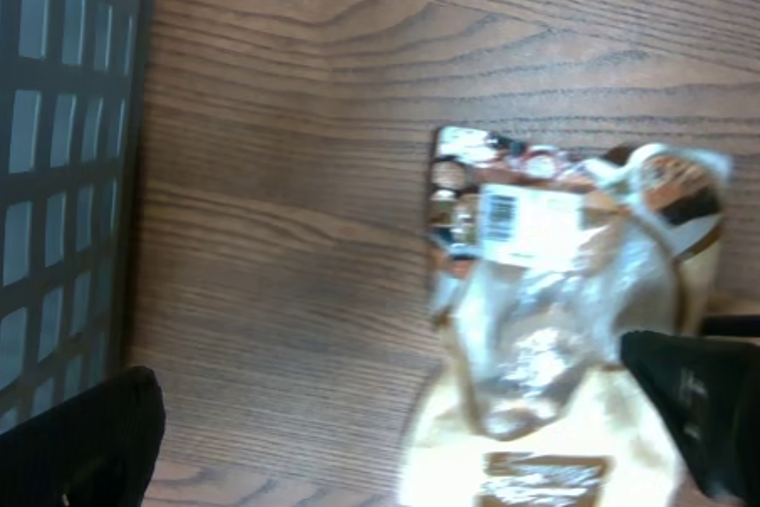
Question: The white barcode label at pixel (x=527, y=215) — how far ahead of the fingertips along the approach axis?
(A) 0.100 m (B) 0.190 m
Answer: (B) 0.190 m

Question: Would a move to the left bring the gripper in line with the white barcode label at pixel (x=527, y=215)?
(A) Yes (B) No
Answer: (B) No

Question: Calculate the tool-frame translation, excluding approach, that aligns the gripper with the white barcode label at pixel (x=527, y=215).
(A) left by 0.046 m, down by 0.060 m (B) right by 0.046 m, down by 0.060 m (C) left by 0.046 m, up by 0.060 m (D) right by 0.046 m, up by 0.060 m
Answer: (B) right by 0.046 m, down by 0.060 m

